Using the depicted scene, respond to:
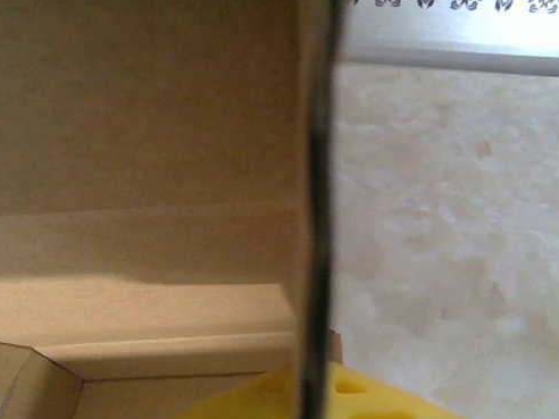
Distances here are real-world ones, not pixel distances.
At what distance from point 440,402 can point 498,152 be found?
0.180m

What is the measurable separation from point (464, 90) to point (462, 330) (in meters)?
0.199

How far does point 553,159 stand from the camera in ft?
0.986

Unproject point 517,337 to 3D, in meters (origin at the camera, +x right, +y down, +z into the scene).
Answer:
(0.132, 0.071, 0.237)

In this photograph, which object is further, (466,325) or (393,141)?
(393,141)

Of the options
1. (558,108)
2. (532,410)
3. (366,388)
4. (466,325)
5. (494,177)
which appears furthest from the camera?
(558,108)

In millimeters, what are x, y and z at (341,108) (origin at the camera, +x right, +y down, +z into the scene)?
(50, -80, 355)

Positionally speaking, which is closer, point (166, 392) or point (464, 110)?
point (166, 392)

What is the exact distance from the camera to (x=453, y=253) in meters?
0.271

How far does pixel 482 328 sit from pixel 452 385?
0.122 ft

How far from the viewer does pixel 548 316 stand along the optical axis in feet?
0.792

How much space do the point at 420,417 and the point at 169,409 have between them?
0.194 m

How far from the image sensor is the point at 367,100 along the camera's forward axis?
355 millimetres

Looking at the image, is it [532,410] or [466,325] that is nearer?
[532,410]

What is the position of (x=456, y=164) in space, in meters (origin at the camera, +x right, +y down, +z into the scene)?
(0.125, -0.032, 0.309)

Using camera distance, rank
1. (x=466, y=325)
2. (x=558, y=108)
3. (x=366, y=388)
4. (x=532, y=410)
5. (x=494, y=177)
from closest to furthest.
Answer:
(x=366, y=388), (x=532, y=410), (x=466, y=325), (x=494, y=177), (x=558, y=108)

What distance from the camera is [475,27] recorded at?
1.180ft

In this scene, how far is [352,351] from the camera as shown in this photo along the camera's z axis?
0.806 ft

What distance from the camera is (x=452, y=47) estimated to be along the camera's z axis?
37.6 cm

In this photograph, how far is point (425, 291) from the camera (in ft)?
0.852

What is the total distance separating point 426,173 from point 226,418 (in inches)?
10.59

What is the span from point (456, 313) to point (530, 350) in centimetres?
4.2

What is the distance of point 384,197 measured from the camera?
301 millimetres
